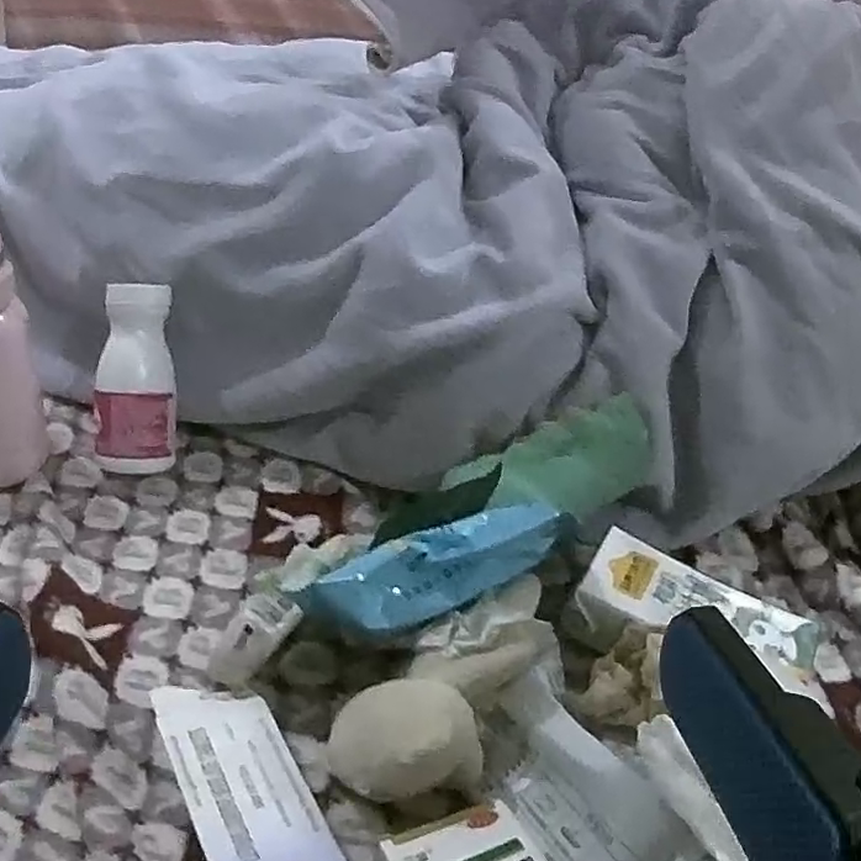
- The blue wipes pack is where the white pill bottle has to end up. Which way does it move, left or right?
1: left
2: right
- 2
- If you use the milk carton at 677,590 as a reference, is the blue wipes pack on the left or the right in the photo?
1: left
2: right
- 1
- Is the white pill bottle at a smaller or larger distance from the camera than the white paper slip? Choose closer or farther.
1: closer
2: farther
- 2
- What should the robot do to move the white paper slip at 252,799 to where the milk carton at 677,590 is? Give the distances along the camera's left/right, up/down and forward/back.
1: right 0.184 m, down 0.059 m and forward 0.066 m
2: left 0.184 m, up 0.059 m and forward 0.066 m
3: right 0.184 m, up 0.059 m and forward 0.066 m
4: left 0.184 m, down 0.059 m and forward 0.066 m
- 3
